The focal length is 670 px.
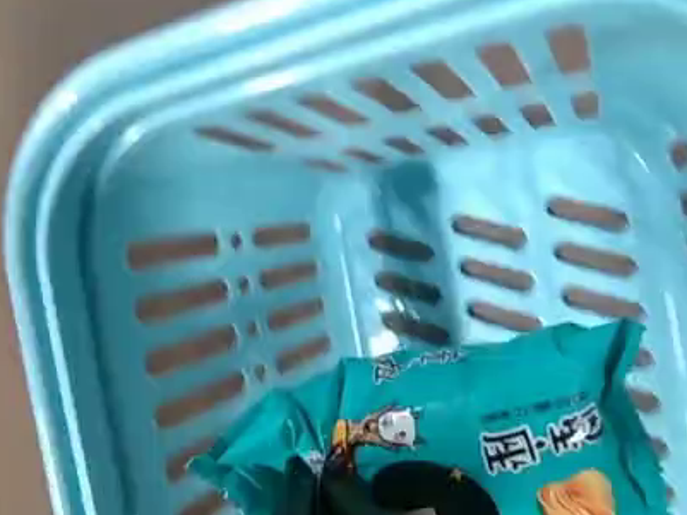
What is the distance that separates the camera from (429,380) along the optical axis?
0.155 metres

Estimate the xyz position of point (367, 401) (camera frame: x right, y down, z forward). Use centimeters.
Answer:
(0.6, 3.3, 15.4)

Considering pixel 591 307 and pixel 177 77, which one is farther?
pixel 591 307

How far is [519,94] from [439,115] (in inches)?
1.18

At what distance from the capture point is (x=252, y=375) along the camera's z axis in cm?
28.2

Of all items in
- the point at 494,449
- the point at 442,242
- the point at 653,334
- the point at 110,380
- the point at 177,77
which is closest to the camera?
the point at 494,449

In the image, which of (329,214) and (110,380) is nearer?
(110,380)

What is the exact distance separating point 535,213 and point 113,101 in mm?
203

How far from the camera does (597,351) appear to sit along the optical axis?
15.5cm

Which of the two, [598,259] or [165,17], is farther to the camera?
[165,17]

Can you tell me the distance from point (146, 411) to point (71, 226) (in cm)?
6.7

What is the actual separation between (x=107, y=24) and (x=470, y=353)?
0.349 m

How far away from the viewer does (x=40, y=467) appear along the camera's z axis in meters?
0.468

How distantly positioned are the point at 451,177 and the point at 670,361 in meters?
0.134

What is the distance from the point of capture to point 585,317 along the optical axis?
0.311 meters

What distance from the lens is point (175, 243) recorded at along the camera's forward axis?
25.0 centimetres

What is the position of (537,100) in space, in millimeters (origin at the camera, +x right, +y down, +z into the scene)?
(70, -57, 237)

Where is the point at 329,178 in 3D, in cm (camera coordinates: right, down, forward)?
(-0.7, -3.9, 33.2)

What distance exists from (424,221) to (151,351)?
0.523ft

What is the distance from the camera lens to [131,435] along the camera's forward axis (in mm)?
221

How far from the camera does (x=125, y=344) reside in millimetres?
224

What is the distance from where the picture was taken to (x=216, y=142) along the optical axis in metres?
0.228

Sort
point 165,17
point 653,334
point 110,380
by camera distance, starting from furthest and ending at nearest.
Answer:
point 165,17 > point 653,334 > point 110,380
